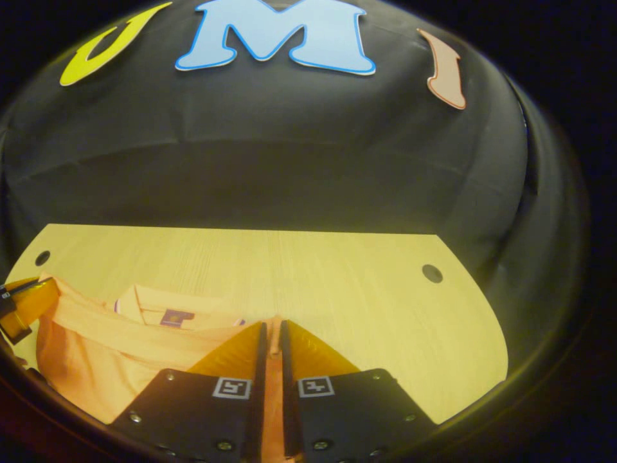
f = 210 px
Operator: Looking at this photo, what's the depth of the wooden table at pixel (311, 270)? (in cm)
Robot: The wooden table at pixel (311, 270) has a depth from the camera of 31.2 cm.
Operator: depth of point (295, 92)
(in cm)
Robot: Measured from the camera, point (295, 92) is 26.4 cm away.
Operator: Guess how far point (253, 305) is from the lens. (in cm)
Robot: Point (253, 305) lies at roughly 23.9 cm from the camera.
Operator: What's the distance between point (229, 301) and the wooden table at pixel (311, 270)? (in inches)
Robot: Between point (229, 301) and the wooden table at pixel (311, 270), the distance is 5.3 in.
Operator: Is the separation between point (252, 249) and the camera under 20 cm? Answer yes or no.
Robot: no
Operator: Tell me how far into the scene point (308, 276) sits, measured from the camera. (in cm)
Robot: From the viewpoint of this photo, point (308, 276) is 30.1 cm away.
